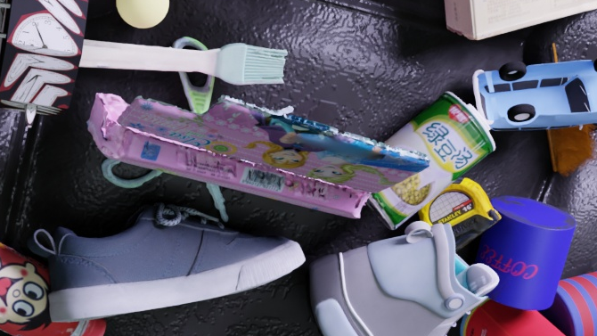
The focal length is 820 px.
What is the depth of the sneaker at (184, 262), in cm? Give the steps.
Edge pixels: (48, 297), (302, 249)
True size across the line of sight ~ 21.6 cm
Size in the image = sqrt((302 - 48)**2 + (297 - 249)**2) = 258 px
Depth = focal length * true size / size in the image = 820 * 21.6 / 258 = 68.7 cm
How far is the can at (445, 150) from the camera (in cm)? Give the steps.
Edge pixels: (370, 202), (478, 114)
True size across the line of sight ~ 12.5 cm
Size in the image = sqrt((478 - 370)**2 + (202 - 114)**2) = 139 px
Depth = focal length * true size / size in the image = 820 * 12.5 / 139 = 73.7 cm
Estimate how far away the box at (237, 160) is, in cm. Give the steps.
Edge pixels: (95, 95), (412, 173)
True size across the line of sight ~ 24.9 cm
Size in the image = sqrt((412 - 95)**2 + (173 - 95)**2) = 326 px
Depth = focal length * true size / size in the image = 820 * 24.9 / 326 = 62.6 cm
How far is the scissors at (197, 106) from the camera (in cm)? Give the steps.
Edge pixels: (282, 50), (222, 221)
True size across the line of sight ~ 15.4 cm
Size in the image = sqrt((282 - 222)**2 + (221 - 50)**2) = 181 px
Depth = focal length * true size / size in the image = 820 * 15.4 / 181 = 69.8 cm
